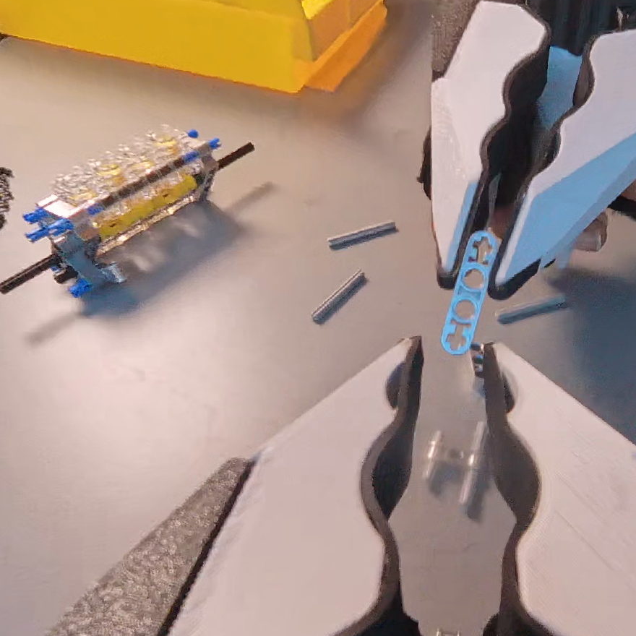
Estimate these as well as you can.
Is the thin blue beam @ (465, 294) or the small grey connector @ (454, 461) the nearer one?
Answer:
The thin blue beam is closest.
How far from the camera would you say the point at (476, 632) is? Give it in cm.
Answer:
Depth: 17.3 cm.
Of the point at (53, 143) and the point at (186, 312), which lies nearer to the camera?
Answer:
It's the point at (186, 312).
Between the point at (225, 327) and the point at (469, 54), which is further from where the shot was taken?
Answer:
The point at (225, 327) is deeper.
